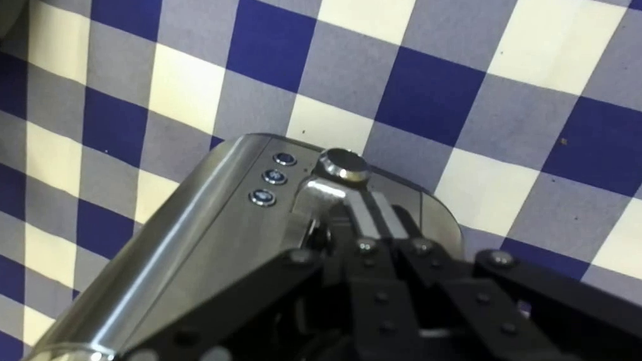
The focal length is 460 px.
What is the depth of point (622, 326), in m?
0.098
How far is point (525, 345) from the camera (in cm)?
8.5
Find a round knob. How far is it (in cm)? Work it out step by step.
Location: (341, 163)
Edges: (320, 156), (369, 174)
Size in pixels = √((369 - 320)² + (174 - 156)²) = 52 px
Actual size ≈ 2.4 cm
Distance = focal length · actual size / size in pixels = 460 · 2.4 / 52 = 21.2 cm
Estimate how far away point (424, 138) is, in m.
0.248
